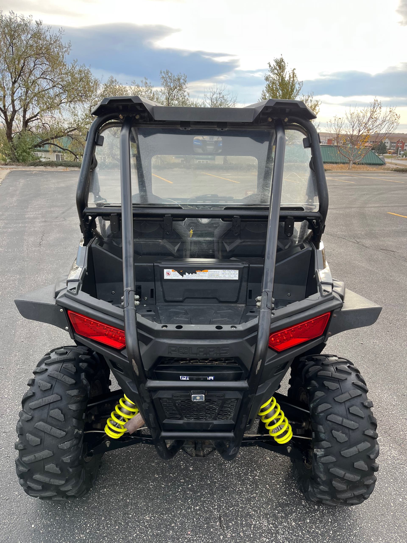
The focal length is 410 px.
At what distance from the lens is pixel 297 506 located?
7.61ft

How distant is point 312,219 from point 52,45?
99.1 ft

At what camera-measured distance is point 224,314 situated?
8.28ft

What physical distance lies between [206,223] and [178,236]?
0.22m

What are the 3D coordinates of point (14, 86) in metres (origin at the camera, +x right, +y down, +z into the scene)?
(-12.32, -12.06, 26.67)

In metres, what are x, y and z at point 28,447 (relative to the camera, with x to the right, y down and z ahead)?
(-0.86, 0.87, 2.02)

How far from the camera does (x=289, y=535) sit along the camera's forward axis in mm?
2158

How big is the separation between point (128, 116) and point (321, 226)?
128cm

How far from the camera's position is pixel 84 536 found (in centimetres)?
212

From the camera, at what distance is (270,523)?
222 cm

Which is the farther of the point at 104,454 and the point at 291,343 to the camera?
the point at 104,454

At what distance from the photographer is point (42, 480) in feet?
6.63

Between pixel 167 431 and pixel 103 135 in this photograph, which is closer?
pixel 167 431

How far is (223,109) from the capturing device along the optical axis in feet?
7.00

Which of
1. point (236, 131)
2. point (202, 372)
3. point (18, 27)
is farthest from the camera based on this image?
point (18, 27)

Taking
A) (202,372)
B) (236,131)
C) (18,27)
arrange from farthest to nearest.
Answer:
(18,27) > (236,131) > (202,372)

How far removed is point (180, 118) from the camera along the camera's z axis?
2127 millimetres

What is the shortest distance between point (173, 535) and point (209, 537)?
0.64 ft

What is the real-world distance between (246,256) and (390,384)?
181cm

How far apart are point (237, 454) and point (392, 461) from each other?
3.86ft

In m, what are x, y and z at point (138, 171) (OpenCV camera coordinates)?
(-0.44, -0.67, 2.76)

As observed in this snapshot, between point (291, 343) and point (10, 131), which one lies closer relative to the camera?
point (291, 343)

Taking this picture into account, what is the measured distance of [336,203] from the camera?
548 inches
